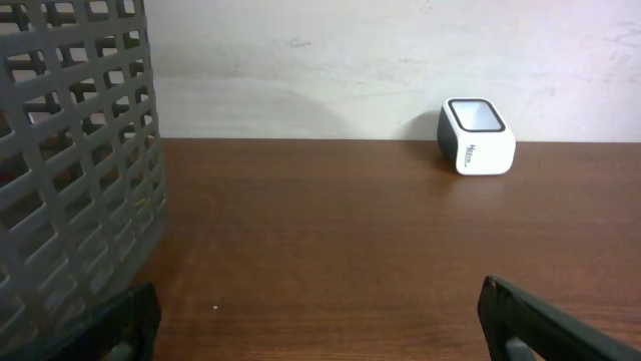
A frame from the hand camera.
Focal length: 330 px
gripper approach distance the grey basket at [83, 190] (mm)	131
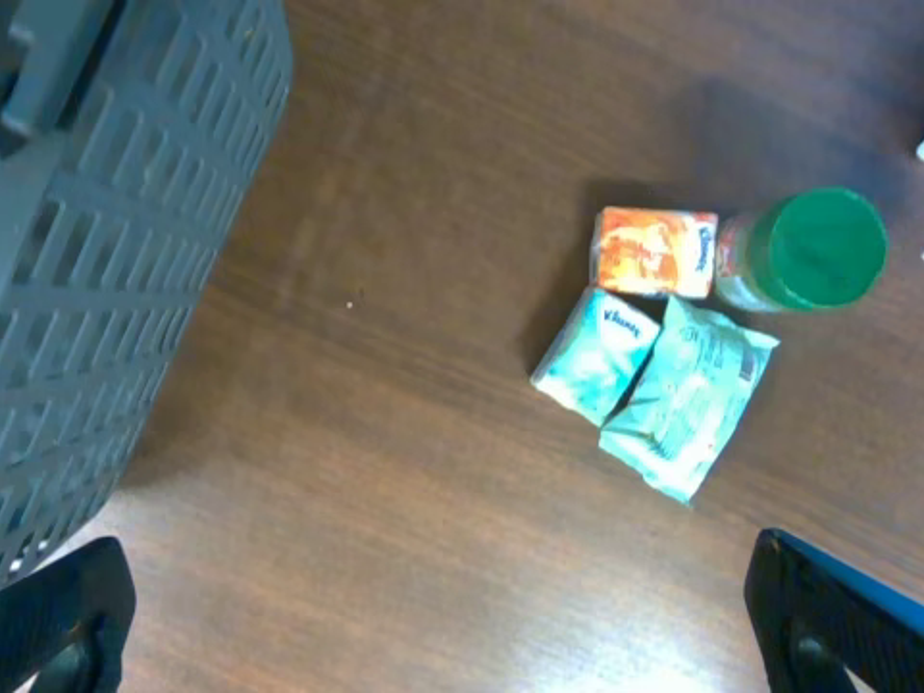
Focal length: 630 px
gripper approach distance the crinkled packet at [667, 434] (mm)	251
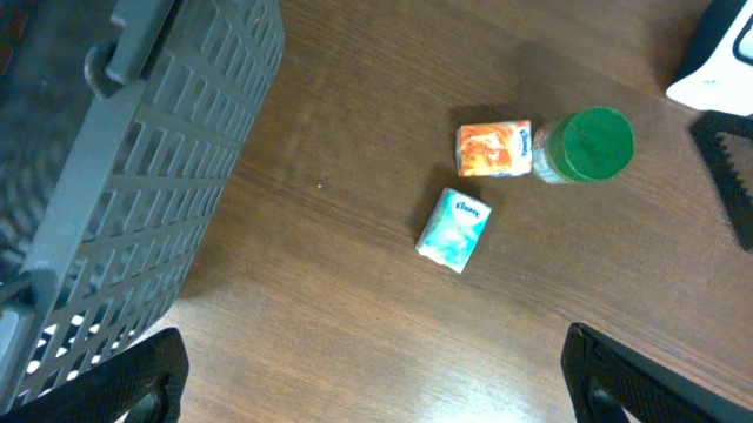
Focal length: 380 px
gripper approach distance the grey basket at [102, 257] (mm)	105
